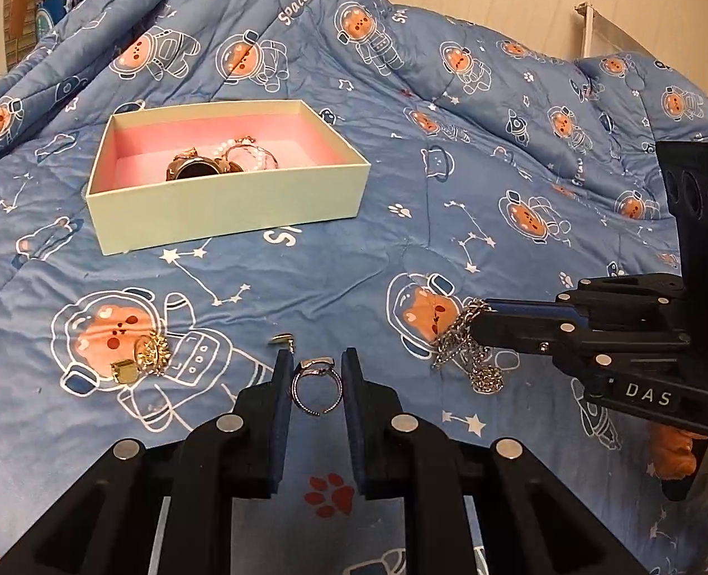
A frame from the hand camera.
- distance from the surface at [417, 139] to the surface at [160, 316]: 0.384 metres.
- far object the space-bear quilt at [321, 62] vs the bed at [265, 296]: The space-bear quilt.
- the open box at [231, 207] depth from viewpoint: 0.212 metres.
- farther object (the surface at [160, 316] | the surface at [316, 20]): The surface at [316, 20].
